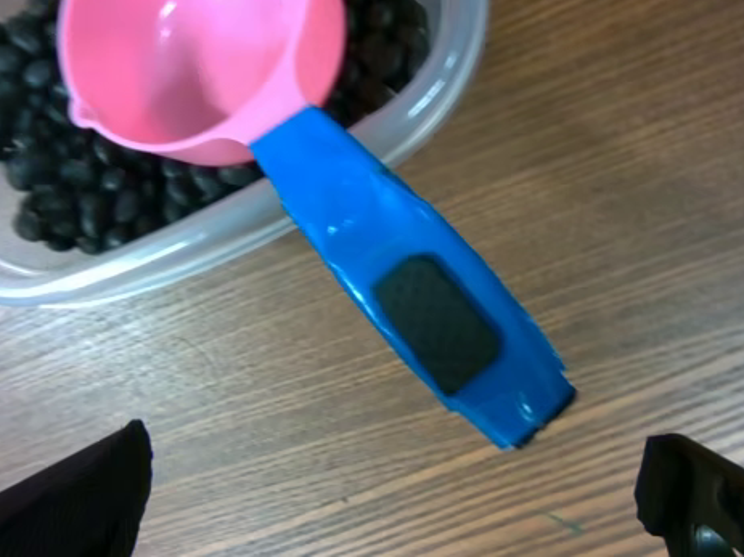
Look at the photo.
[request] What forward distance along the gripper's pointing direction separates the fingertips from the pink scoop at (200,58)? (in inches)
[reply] Close to 3.5 in.
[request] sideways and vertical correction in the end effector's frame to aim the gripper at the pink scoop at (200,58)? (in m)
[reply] You'd move 0.059 m left and 0.064 m up.
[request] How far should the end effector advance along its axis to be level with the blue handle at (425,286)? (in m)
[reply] Still 0.018 m.
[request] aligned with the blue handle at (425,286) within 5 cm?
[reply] yes
